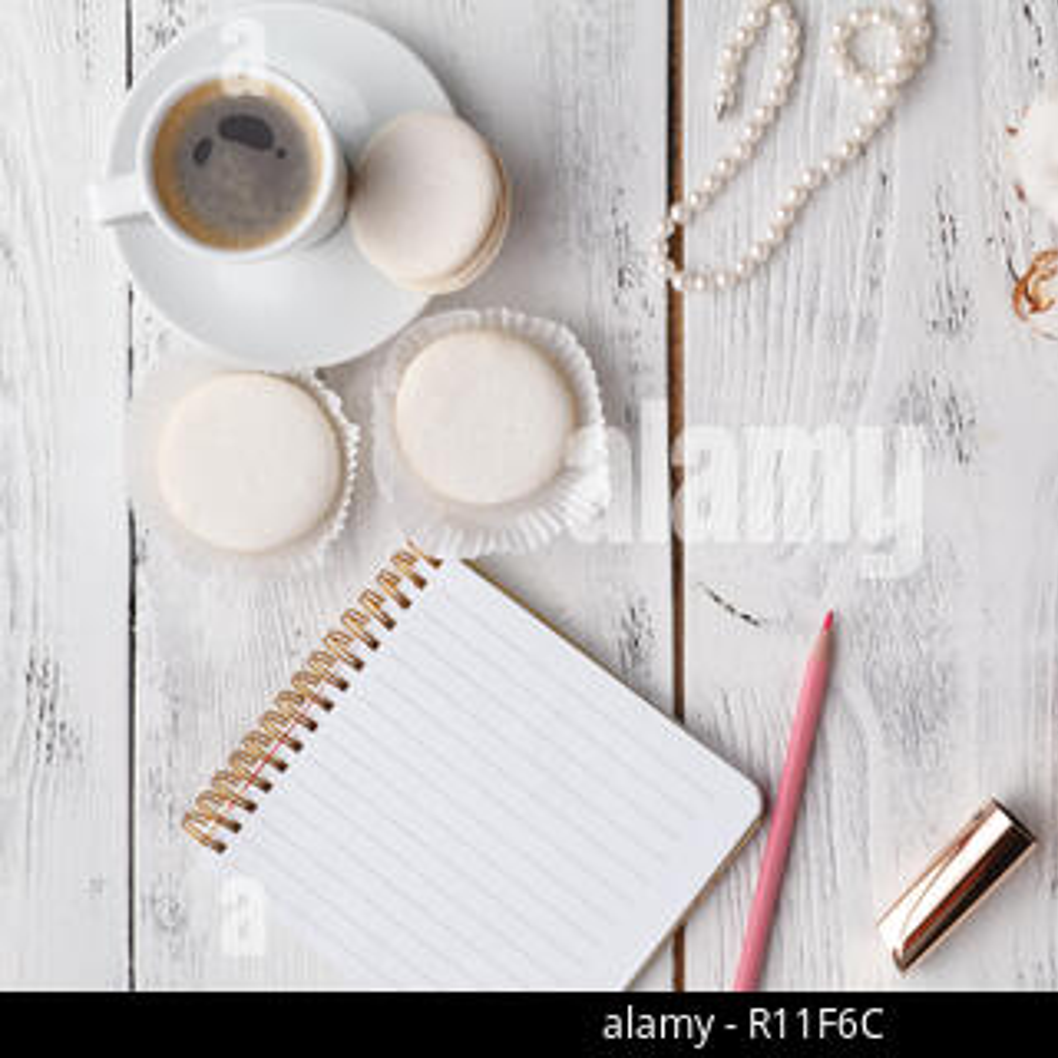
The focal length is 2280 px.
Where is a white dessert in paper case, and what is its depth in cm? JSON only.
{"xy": [490, 434], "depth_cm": 72.3}
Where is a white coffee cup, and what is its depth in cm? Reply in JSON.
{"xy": [153, 209], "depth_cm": 67.4}
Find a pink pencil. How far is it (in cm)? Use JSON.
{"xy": [785, 811], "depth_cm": 73.2}
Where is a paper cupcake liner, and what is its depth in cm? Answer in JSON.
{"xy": [507, 517], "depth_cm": 73.1}
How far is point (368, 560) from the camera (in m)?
0.740
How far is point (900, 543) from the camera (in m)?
0.738
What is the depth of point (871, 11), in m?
0.735
